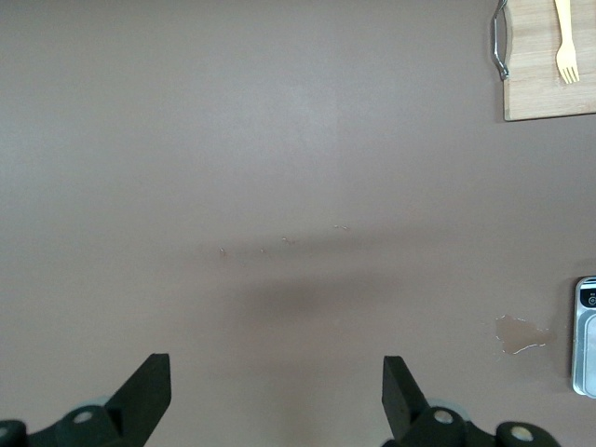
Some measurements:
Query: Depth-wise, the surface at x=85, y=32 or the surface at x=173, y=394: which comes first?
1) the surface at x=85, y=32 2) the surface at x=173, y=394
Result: 1
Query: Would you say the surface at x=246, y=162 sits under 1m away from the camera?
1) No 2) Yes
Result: 2
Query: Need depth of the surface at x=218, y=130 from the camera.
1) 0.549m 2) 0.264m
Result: 1
